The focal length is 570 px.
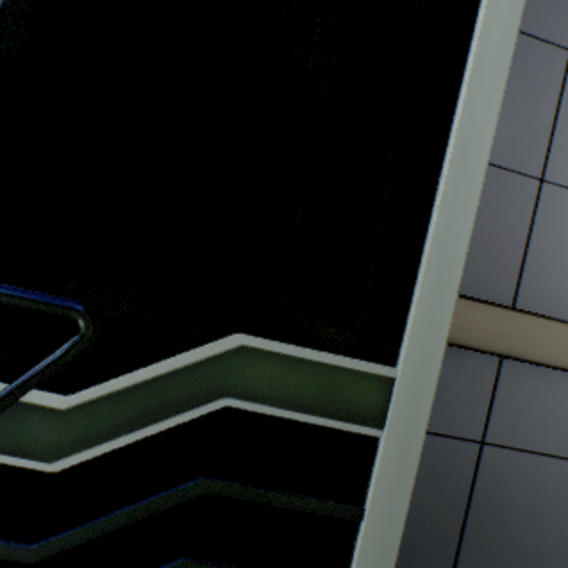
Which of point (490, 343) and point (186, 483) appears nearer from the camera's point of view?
point (186, 483)

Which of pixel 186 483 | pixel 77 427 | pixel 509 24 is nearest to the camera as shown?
pixel 77 427

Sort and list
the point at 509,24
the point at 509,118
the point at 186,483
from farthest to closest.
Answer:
the point at 509,118, the point at 509,24, the point at 186,483

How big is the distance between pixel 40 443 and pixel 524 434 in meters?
1.90

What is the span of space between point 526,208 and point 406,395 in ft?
4.50

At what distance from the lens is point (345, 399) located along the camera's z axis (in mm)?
1092

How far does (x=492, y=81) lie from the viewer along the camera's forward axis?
1103 millimetres

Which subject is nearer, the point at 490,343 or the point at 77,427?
the point at 77,427

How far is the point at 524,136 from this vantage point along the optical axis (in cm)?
219

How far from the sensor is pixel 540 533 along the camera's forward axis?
2.42 meters

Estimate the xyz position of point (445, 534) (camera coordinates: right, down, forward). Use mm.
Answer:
(541, 874, 2269)

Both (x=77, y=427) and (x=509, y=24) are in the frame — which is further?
(x=509, y=24)

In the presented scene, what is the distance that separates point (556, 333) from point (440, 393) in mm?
475

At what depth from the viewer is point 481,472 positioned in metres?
2.29

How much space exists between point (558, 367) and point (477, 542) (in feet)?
2.28

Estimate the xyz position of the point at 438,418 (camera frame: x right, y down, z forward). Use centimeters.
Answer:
(51, 46, 220)

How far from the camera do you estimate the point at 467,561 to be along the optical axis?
2.32 m

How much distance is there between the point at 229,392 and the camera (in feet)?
3.37

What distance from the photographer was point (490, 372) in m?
2.26

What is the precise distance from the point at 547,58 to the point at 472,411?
1.30m

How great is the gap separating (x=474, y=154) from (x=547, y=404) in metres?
1.54

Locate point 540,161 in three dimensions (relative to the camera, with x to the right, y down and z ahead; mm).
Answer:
(902, -462, 2228)

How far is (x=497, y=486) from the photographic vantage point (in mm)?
2326
